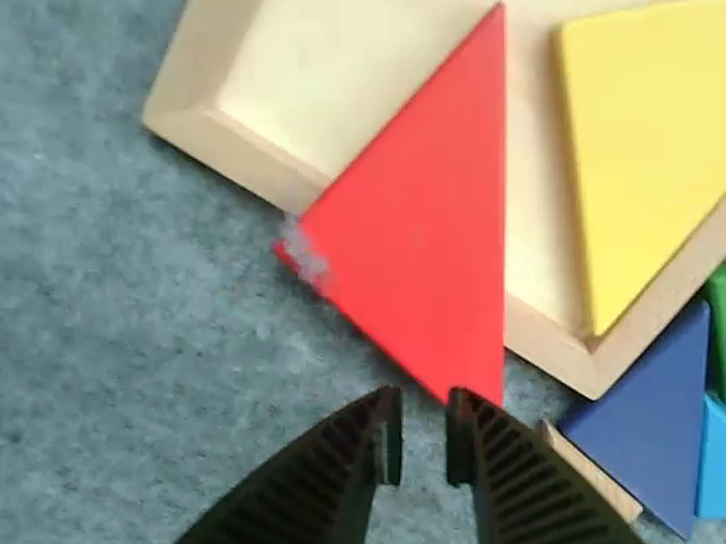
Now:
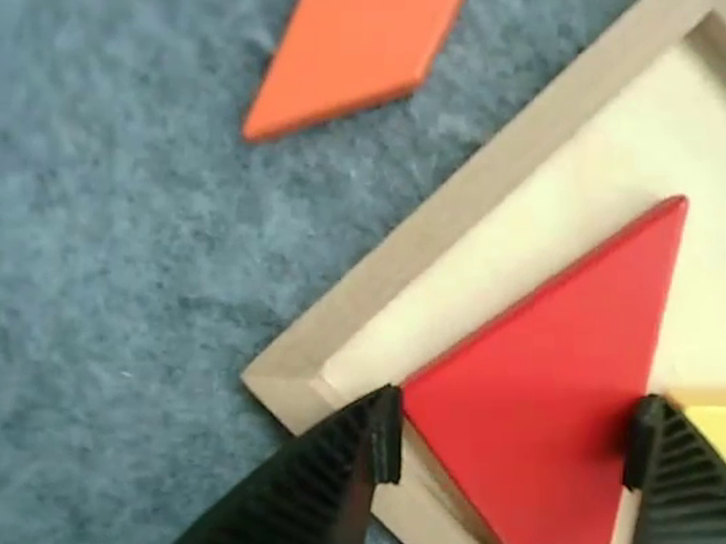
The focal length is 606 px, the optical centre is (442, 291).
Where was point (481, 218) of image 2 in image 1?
out of view
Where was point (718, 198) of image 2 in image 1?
out of view
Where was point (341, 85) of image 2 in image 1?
out of view
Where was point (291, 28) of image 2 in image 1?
out of view
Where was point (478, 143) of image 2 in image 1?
out of view
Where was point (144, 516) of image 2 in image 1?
[95, 282]
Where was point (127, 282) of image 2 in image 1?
[11, 68]
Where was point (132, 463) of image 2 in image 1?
[69, 237]
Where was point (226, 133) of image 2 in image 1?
out of view
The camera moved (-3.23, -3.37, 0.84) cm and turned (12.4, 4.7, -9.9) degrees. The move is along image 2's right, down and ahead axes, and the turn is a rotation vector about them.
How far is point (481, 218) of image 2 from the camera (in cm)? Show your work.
Same point in image 1: out of view, so can't triangulate
Depth ~ 11.9 cm
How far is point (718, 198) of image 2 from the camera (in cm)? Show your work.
Same point in image 1: out of view, so can't triangulate
Depth ~ 12.1 cm
